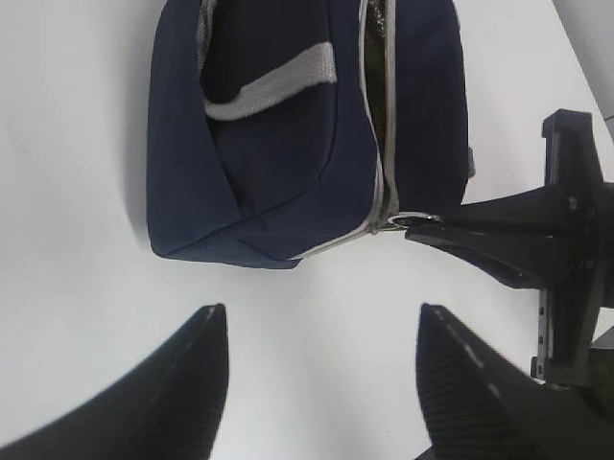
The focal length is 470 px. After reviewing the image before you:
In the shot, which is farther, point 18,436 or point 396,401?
point 396,401

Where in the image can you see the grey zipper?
[379,163]

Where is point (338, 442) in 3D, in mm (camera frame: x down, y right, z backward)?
(214, 29, -446)

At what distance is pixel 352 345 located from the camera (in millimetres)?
473

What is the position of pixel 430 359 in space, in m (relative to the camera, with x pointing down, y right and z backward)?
(0.033, 0.028, -0.106)

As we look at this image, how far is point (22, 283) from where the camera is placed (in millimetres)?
362

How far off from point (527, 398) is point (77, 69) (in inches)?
17.20

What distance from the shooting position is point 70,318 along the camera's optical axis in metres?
0.371

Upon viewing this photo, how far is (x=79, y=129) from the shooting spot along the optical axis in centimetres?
40.2

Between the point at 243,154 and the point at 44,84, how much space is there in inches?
9.32

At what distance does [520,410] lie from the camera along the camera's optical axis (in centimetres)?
7.3

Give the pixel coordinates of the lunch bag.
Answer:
[289,144]

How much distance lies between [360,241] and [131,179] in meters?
0.235

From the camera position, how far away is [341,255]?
0.489 metres

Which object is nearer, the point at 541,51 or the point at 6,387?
the point at 6,387

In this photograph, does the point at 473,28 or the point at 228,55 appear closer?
the point at 228,55

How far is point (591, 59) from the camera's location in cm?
73.0

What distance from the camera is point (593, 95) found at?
75.0 cm

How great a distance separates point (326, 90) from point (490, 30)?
535 mm
